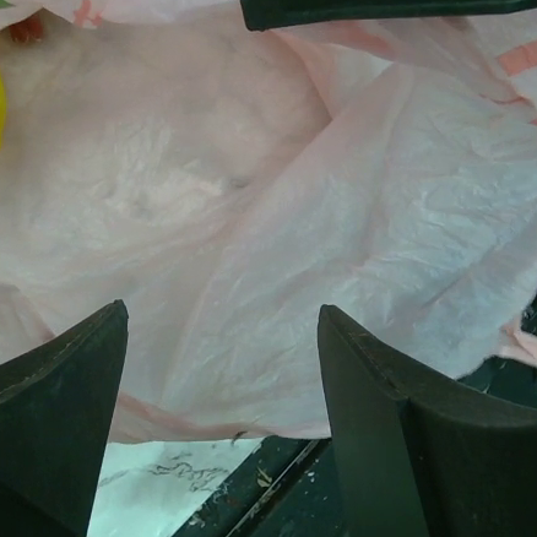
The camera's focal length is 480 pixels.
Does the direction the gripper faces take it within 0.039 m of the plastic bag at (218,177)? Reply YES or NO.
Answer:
NO
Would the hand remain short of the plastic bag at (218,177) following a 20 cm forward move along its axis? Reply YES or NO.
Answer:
NO
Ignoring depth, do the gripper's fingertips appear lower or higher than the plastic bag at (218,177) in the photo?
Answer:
lower
